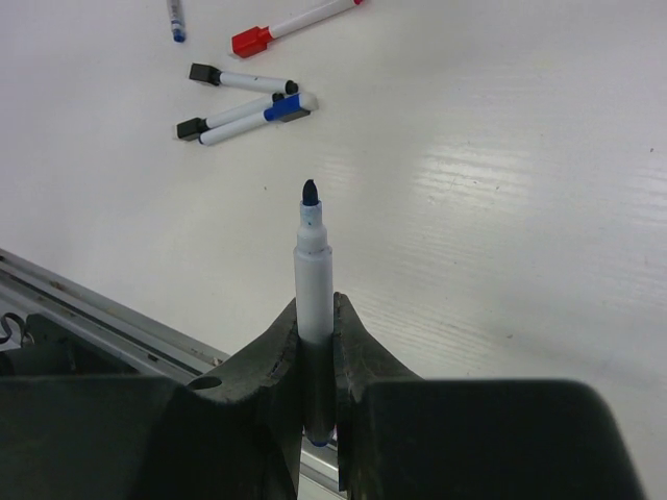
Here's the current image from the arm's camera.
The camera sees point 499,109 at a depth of 221 millimeters.
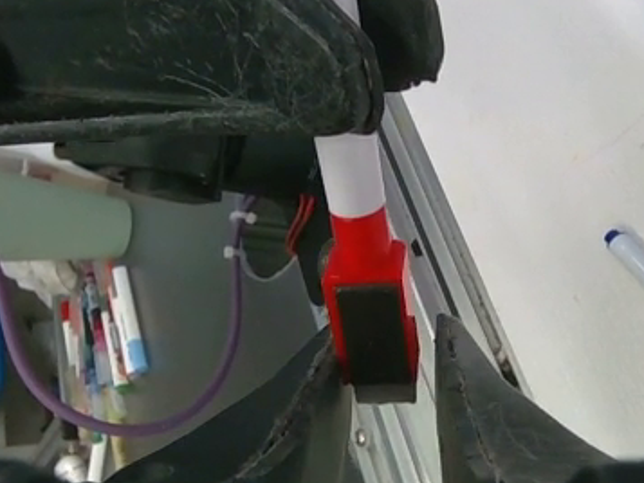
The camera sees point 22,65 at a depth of 124 millimeters.
